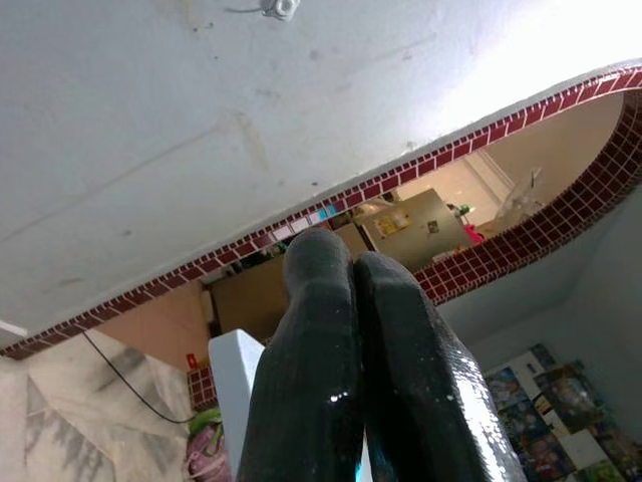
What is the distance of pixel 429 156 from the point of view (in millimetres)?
986

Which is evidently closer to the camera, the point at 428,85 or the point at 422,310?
the point at 422,310

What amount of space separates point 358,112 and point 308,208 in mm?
256

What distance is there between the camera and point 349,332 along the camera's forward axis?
63 mm

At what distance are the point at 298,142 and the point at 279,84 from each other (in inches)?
5.16

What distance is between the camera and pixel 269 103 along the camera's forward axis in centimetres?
78.8

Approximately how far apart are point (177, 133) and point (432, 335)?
2.599 ft

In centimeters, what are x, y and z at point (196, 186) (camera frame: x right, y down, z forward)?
(-26.4, -11.3, 85.5)

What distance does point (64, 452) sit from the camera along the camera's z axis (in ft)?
3.439

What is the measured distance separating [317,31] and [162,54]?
0.881 ft

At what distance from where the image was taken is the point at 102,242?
86.6cm

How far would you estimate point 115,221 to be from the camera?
2.773 feet

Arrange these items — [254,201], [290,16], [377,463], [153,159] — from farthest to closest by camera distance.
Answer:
[254,201]
[153,159]
[290,16]
[377,463]

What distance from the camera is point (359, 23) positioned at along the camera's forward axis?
714mm

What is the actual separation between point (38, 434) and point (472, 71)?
4.402 ft

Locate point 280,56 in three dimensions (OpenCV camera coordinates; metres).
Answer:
(-0.073, -0.332, 0.731)

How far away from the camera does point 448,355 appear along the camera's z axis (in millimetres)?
62

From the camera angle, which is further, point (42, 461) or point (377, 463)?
point (42, 461)

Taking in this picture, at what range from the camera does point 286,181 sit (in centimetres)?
92.1

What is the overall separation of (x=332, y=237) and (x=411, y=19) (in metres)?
0.774

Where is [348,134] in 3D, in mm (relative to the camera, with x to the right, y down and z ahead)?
(61, -231, 882)

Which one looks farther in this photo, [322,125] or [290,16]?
[322,125]

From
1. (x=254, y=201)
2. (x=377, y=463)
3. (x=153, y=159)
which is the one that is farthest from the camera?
(x=254, y=201)
